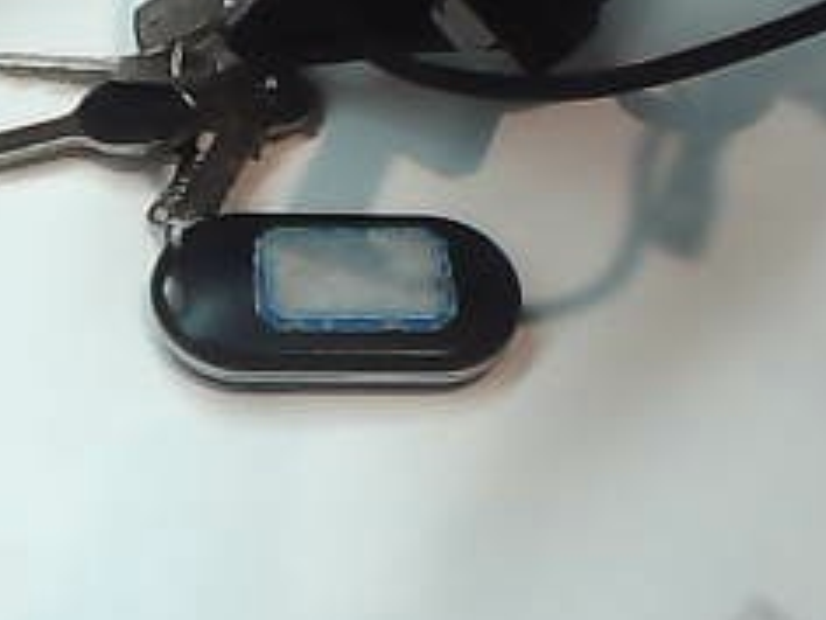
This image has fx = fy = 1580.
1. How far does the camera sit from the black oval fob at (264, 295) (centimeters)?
29cm
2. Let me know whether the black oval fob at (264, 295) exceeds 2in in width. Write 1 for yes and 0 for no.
0
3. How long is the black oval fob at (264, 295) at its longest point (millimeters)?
69mm
